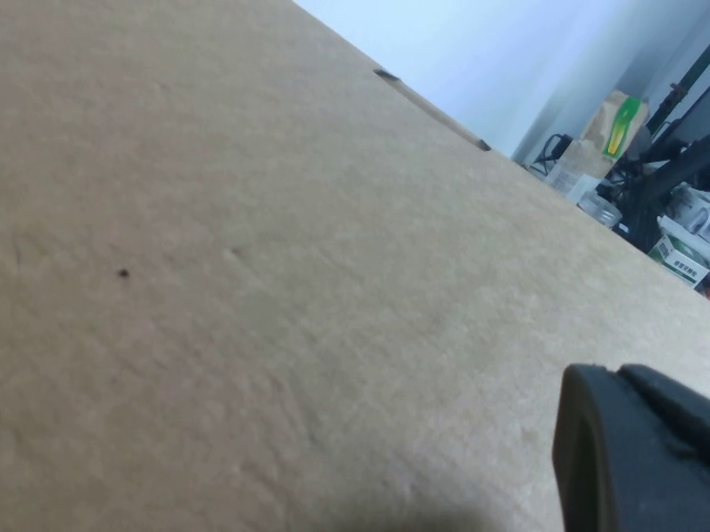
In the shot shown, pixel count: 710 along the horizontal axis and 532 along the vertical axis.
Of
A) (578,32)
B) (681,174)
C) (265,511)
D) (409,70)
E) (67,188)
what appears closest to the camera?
(265,511)

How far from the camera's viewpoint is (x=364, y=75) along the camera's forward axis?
12.78 inches

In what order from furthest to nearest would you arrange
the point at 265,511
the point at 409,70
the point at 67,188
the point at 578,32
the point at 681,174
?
the point at 681,174
the point at 578,32
the point at 409,70
the point at 67,188
the point at 265,511

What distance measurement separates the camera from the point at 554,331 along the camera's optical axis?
21.0 centimetres

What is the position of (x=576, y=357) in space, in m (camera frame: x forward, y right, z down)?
(0.203, 0.068, 0.025)

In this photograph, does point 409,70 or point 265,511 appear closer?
point 265,511

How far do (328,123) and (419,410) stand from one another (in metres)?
0.14

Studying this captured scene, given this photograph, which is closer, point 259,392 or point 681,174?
point 259,392

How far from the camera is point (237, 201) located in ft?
0.64

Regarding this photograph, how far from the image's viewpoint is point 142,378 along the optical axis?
13.3cm

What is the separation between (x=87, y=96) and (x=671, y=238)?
1344 millimetres

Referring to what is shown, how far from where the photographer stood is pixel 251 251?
180mm

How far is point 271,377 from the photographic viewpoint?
5.78 inches

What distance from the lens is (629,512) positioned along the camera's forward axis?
7.2 cm

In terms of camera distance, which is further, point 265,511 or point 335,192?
point 335,192

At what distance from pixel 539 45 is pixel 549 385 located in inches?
36.07

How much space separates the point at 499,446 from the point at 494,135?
0.99m

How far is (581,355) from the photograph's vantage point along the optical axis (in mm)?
206

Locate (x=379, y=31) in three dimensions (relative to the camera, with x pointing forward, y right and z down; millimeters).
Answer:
(661, 31, -237)

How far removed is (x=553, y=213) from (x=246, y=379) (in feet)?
0.62

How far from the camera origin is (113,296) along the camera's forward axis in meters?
0.15

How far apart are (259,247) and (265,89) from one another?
10.6 cm

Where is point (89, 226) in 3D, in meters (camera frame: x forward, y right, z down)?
(0.161, -0.062, -0.011)
